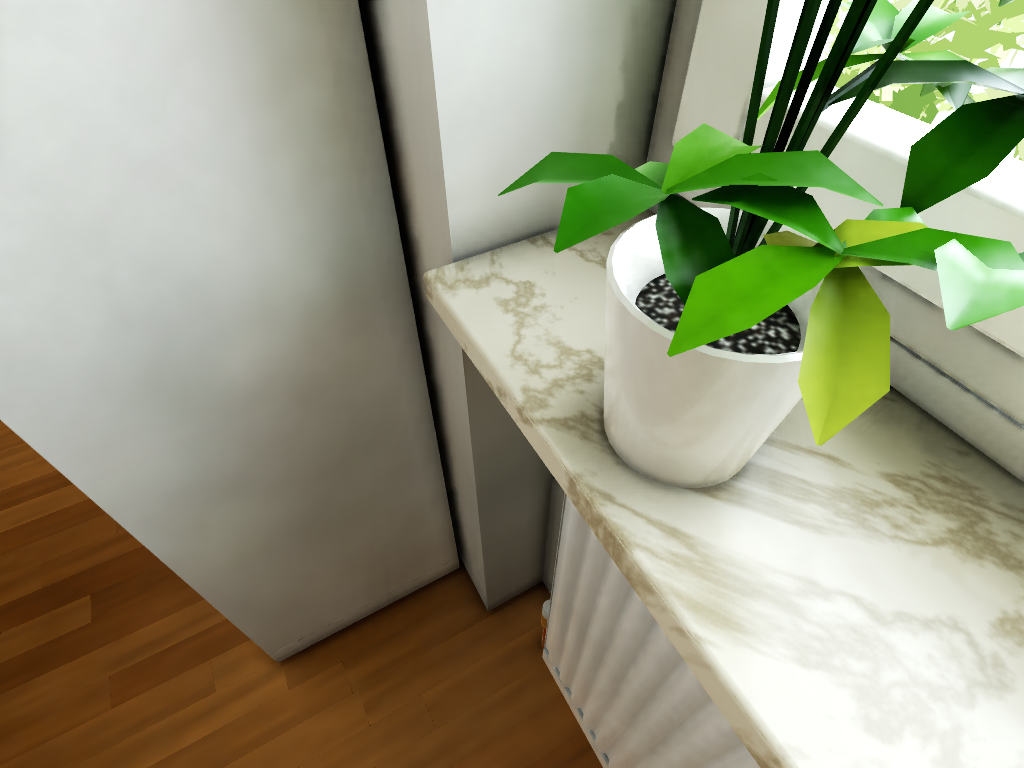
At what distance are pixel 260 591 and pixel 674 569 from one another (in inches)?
30.86

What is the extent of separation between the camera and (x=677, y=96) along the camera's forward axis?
17.49 inches

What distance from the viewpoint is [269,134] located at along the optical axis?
0.44 metres

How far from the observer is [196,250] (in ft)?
1.54

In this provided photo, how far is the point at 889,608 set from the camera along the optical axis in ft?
0.90

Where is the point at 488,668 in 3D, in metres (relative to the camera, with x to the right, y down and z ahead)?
(-0.045, 0.545, 1.043)

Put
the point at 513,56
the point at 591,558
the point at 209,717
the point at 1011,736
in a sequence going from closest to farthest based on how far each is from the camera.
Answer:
the point at 1011,736 → the point at 513,56 → the point at 591,558 → the point at 209,717

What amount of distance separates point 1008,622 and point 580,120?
0.42 metres

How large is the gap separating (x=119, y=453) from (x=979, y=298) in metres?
0.69

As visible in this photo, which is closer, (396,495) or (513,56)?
(513,56)

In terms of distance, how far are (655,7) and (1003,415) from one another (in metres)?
0.36

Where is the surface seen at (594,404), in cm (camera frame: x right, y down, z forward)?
(5.5, 1.4, 36.4)

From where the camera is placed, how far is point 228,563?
0.78 m

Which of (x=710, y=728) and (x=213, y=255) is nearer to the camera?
(x=710, y=728)

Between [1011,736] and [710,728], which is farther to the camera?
[710,728]

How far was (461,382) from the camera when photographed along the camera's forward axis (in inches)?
23.84

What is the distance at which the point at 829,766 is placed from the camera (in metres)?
0.23

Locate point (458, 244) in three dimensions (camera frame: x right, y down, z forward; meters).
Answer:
(-0.046, -0.119, 0.464)

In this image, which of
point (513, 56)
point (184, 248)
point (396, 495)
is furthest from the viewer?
point (396, 495)

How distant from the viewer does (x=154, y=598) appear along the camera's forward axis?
1134 mm

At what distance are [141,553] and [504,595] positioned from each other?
80.9 cm

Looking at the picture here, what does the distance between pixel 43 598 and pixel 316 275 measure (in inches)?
44.33

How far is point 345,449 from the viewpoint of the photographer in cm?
73.8
